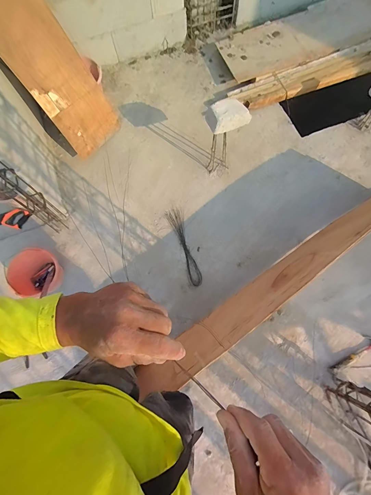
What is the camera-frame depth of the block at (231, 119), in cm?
110.8
